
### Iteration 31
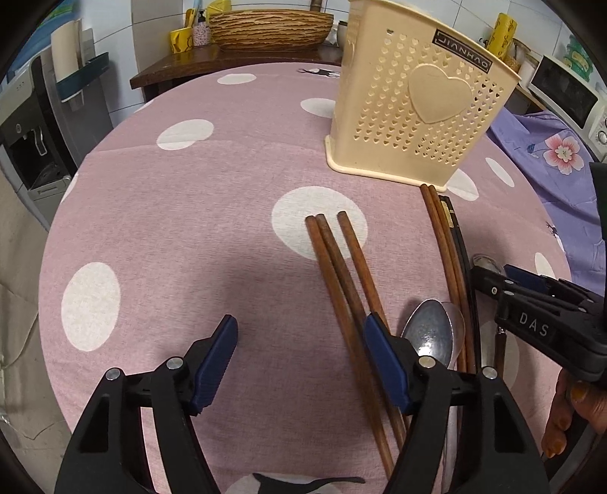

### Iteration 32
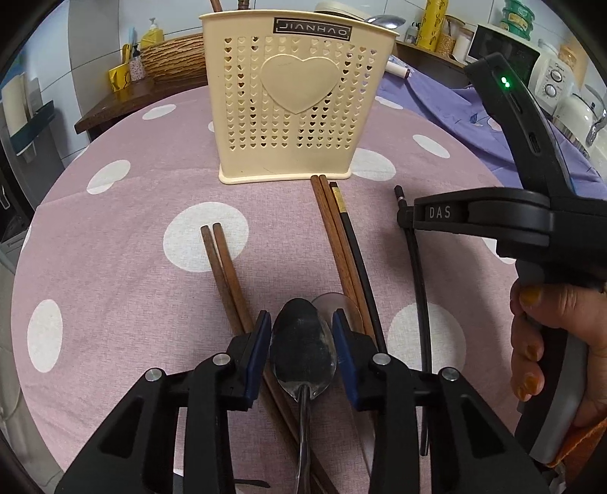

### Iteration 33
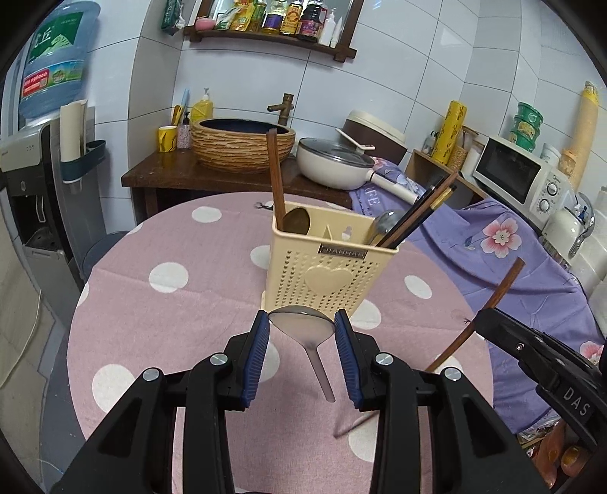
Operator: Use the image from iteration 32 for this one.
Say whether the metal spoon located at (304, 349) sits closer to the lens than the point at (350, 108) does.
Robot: Yep.
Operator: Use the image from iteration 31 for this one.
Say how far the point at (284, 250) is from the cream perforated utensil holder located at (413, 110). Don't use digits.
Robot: One hundred forty-four millimetres.
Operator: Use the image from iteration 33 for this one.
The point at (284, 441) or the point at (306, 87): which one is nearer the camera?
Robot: The point at (284, 441).
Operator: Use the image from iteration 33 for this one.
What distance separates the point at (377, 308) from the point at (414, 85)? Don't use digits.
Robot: One thousand one hundred ninety-four millimetres.
